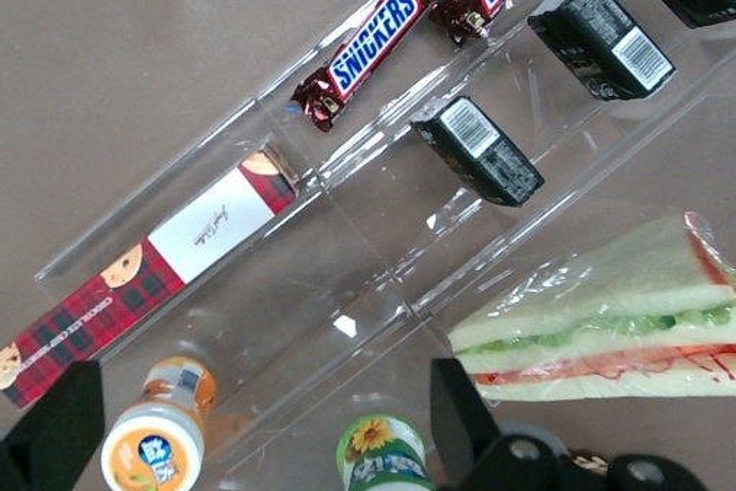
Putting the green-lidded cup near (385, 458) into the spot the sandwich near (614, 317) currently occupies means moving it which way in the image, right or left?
Right.
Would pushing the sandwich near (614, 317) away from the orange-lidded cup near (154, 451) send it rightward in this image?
Yes.
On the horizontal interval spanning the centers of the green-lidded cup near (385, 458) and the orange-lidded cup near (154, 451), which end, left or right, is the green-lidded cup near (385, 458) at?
Right.
